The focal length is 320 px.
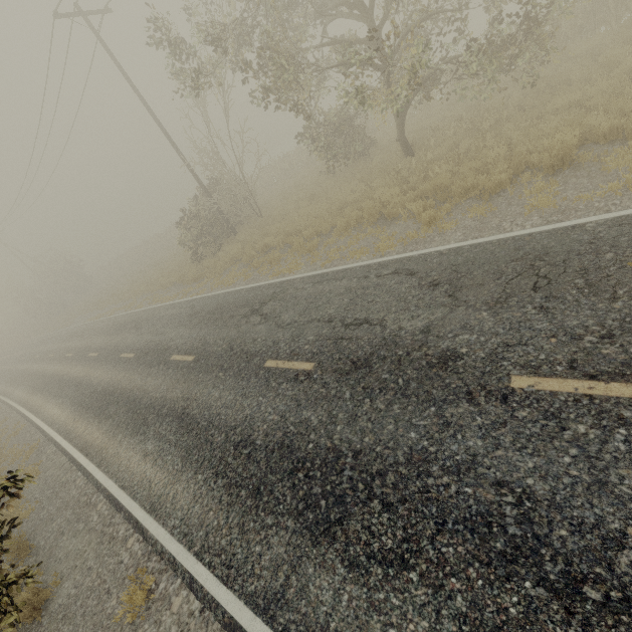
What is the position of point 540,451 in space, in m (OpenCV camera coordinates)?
(2.38, 1.44, 3.42)

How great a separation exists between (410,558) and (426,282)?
4736 mm

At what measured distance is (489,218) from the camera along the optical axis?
7.50 metres

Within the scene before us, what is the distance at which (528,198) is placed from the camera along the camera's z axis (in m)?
7.15

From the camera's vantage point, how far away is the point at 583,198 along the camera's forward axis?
20.6 feet

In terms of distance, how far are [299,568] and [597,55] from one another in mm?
17429

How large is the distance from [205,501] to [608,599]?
520 centimetres

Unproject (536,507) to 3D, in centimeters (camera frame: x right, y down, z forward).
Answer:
(213, 186, 311)

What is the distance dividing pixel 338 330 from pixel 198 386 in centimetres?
413

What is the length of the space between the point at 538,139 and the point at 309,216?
8611mm

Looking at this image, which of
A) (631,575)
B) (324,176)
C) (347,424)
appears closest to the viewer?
(631,575)

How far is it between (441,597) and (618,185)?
7.32 m

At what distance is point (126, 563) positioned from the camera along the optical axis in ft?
18.6

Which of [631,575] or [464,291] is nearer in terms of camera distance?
[631,575]

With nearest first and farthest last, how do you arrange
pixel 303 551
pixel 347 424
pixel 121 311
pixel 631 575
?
1. pixel 631 575
2. pixel 303 551
3. pixel 347 424
4. pixel 121 311

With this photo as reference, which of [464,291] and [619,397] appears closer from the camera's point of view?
[619,397]

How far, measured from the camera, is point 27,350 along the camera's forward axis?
1306 inches

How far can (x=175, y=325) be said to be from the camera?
43.5 ft

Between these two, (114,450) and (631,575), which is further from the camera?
(114,450)

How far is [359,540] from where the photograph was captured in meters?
3.77

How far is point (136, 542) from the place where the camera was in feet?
19.3
